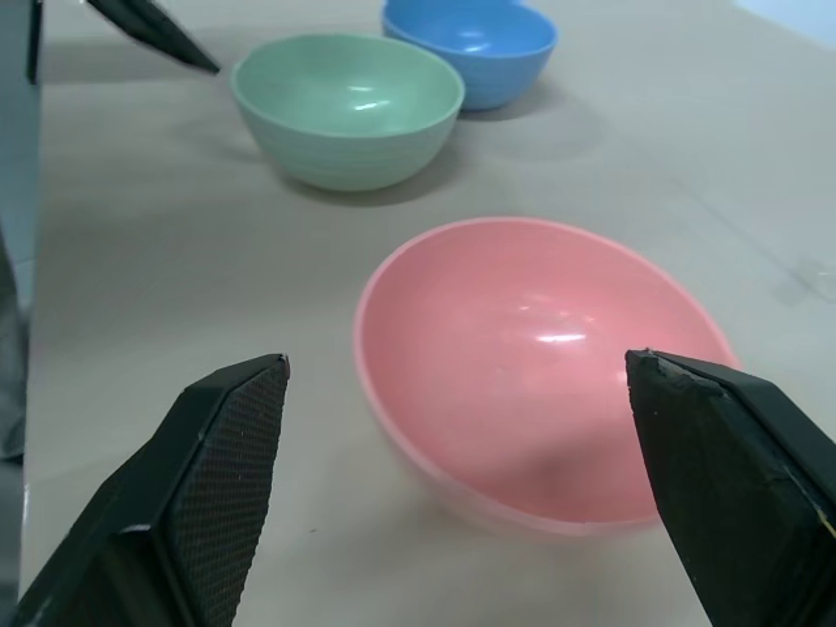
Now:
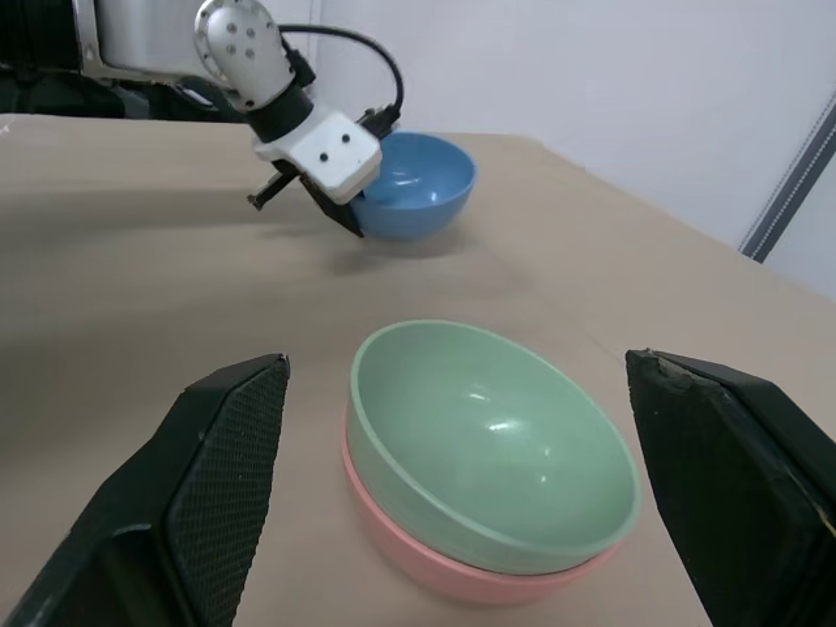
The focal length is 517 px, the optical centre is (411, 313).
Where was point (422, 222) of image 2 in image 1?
[496, 72]
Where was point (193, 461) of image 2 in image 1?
on the gripper
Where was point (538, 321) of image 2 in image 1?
[636, 195]
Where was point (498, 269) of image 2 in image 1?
[589, 131]
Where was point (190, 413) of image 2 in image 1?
on the gripper
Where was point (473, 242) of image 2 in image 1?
[560, 98]
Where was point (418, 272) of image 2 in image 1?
[490, 135]
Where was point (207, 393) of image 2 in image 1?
on the gripper
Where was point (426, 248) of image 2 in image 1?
[501, 107]
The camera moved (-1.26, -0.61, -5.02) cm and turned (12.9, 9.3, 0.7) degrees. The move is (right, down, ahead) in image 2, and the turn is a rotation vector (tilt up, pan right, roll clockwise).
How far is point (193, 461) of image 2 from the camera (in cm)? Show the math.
In image 1: it moves with the camera, so can't triangulate
Depth ≈ 6.2 cm
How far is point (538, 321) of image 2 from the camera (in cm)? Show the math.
In image 1: (636, 195)
Lens distortion: small
Without the rotation = (636, 195) rotated by (-12.9, -9.3, -0.7) degrees = (537, 315)
Parallax in y = 315 - 321 = -6 px, too small to triangulate
Depth ≈ 41.3 cm
